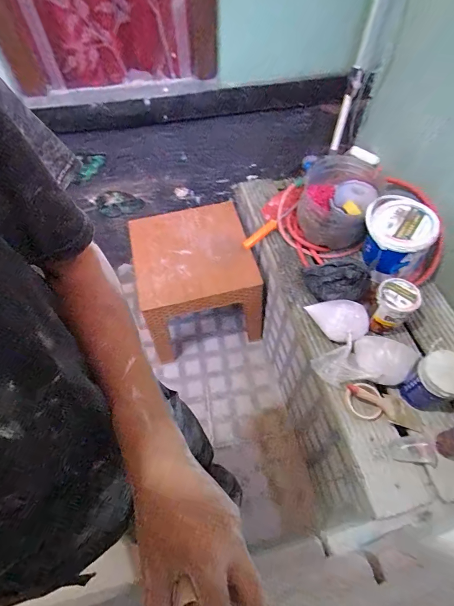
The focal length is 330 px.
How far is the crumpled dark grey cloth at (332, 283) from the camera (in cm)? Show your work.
Opposite edges: (304, 284), (370, 280)
Real span ≈ 19.7 cm
Span in pixels = √((370 − 304)² + (284 − 280)²) = 66 px
Depth = focal length × real span ÷ span in pixels = 330 × 19.7 ÷ 66 = 98.5 cm
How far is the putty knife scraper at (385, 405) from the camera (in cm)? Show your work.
Opposite edges: (353, 383), (423, 432)
Real span ≈ 21.7 cm
Span in pixels = √((423 − 353)² + (432 − 383)²) = 85 px
Depth = focal length × real span ÷ span in pixels = 330 × 21.7 ÷ 85 = 84.2 cm
